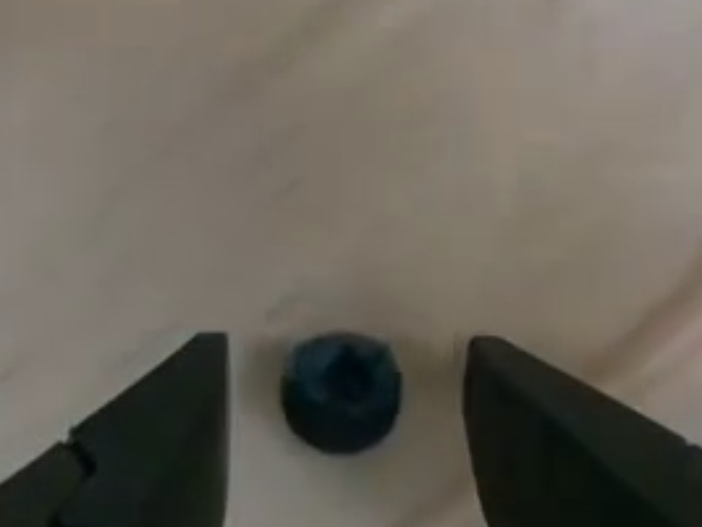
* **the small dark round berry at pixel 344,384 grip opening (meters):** 0.016
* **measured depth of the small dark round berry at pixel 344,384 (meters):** 0.119
